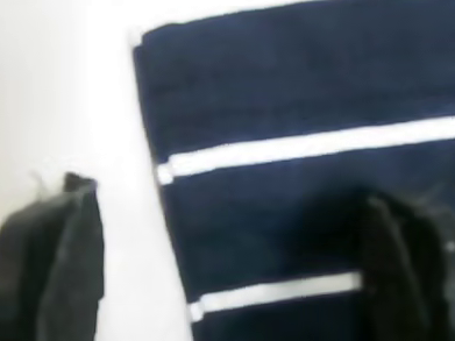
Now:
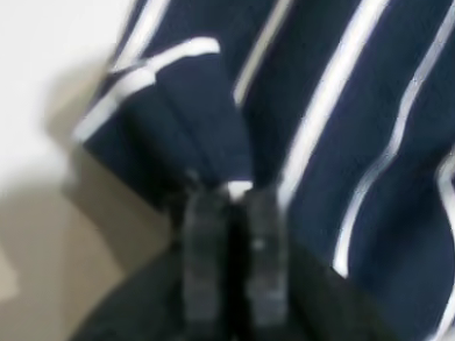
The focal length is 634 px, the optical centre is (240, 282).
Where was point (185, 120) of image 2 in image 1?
moved
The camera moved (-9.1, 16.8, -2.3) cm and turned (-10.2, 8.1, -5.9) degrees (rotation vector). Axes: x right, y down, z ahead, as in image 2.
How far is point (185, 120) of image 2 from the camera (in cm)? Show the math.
In image 1: it moved, so can't triangulate
Depth by eye ≈ 13.3 cm
